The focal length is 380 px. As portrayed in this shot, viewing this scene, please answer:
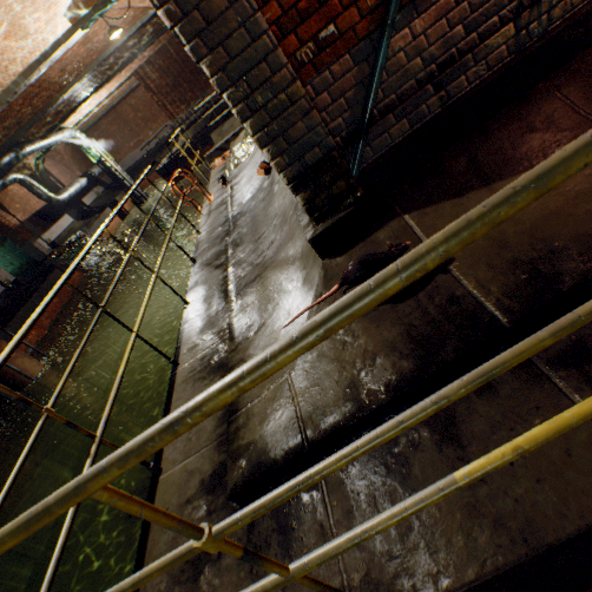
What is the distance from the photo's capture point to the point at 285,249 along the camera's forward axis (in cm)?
378

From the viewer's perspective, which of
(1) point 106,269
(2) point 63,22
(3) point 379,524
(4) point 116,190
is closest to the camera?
(3) point 379,524

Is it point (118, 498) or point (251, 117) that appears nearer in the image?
point (118, 498)

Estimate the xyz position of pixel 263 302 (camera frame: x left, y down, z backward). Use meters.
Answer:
(0.29, 0.07, -3.52)

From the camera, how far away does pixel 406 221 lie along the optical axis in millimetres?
2630

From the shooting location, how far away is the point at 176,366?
399cm

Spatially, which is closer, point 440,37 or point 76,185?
point 440,37

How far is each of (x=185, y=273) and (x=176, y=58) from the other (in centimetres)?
1247

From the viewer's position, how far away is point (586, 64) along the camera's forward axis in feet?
7.97

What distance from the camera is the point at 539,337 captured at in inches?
31.9

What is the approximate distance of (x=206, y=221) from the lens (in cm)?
764

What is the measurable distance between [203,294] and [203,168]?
21361mm

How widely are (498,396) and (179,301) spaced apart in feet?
69.7

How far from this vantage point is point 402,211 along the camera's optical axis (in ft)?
8.74

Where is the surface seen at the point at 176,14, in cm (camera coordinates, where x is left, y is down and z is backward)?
(61, -146, -209)

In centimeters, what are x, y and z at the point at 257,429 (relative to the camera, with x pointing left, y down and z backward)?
(24, 86, -241)

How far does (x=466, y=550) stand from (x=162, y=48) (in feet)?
90.8

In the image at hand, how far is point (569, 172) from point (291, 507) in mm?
2006

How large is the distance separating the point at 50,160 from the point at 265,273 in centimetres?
3150

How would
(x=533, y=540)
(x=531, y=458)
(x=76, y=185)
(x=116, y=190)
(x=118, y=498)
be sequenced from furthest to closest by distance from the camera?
(x=116, y=190) → (x=76, y=185) → (x=531, y=458) → (x=533, y=540) → (x=118, y=498)

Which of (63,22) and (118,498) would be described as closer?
(118,498)

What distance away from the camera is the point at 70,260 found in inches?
781

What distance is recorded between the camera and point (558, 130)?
7.78 ft
